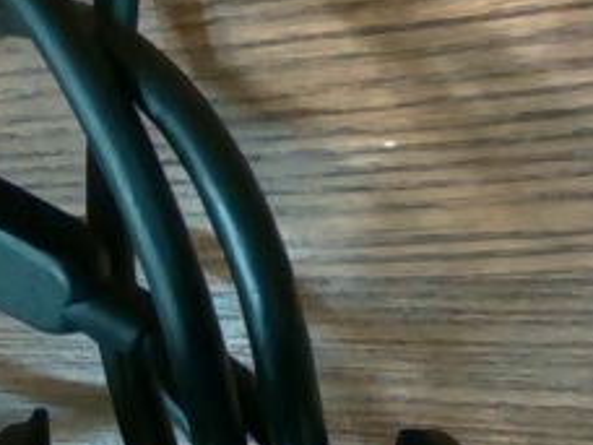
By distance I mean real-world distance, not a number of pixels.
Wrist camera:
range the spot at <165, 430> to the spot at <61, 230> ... 2.8 cm
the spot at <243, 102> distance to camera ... 11.4 cm
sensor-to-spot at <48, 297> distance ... 10.4 cm
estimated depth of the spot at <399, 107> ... 11.0 cm
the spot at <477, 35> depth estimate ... 10.3 cm
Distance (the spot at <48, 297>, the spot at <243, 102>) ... 3.6 cm
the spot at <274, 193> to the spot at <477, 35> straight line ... 3.6 cm
